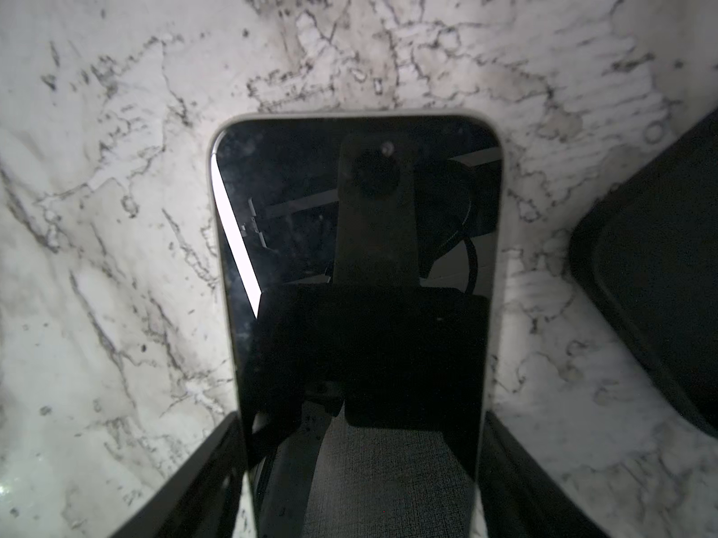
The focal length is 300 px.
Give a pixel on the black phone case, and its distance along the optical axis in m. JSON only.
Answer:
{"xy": [712, 279], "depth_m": 0.080}

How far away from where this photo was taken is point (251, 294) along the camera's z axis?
0.09 meters

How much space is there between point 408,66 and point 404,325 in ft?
0.22

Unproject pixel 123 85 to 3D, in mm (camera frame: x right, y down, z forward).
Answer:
(-67, -49, 85)

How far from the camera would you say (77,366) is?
0.11m

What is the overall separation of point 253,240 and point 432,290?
55 mm

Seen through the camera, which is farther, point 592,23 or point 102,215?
point 102,215

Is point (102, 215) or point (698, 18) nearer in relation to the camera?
point (698, 18)

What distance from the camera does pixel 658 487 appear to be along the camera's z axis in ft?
0.32

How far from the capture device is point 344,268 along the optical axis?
0.292 ft

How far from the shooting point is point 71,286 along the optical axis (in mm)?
100

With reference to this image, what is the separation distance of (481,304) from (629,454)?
67 millimetres

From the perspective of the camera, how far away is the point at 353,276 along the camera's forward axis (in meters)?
0.09

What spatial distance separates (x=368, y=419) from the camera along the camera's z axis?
9.7cm

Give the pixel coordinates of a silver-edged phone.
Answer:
(365, 234)

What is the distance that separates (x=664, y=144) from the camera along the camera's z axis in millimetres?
76

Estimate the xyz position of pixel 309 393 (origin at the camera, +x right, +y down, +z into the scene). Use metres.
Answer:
(-0.016, 0.037, 0.097)

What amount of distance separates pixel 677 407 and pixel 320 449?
0.345 feet
